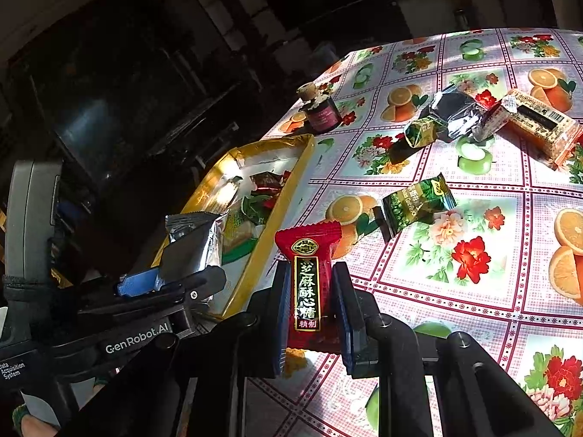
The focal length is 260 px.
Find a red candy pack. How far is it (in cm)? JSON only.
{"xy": [308, 247], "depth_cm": 12.3}
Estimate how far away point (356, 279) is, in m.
0.226
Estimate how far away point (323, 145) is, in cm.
43.4
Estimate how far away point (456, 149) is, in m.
0.272
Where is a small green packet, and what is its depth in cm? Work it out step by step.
Location: (416, 203)
Opposite edges: (409, 185), (423, 220)
Apparent size = √((423 - 409)² + (220 - 185)²) = 38 px
Real size ≈ 3.6 cm
Depth = focal length · real size / apparent size = 260 · 3.6 / 38 = 24.6 cm
